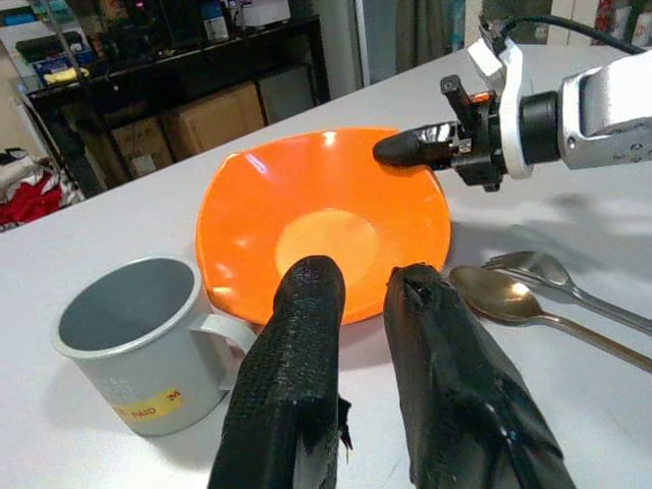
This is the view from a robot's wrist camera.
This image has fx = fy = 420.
> Is it more than 20 cm from the camera to the spot at 506,162?
Yes.
> How far back from the lens is the spot at 198,343?
24.0 cm.
> How do the spot at 590,288 and the spot at 374,157 compare, which is closer to the camera?
The spot at 590,288.
> Kindly provide the distance between the spot at 198,343 and the spot at 590,288.
27.7 cm.
> The spot at 403,169 is how far from the camera?
35.5 cm.
